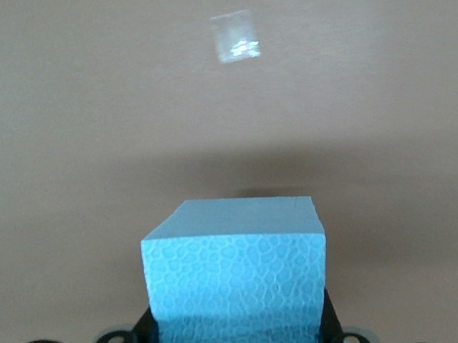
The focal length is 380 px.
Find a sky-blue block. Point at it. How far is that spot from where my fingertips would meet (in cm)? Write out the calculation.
Where the fingertips would meet: pixel (244, 304), depth ≈ 16.4 cm
Sky-blue block: pixel (236, 265), depth ≈ 12.4 cm
Forward = object depth - fingertip depth = 12.4 - 16.4 = -4.0 cm
Right of the fingertips ≈ 0.0 cm
Down from the fingertips ≈ -2.8 cm
Straight-line distance = √(forward² + right² + down²) = √((-4.0)² + 0.0² + (-2.8)²) = 4.9 cm
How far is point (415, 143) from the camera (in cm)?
24.4
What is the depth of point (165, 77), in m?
0.241
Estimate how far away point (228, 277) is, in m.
0.125
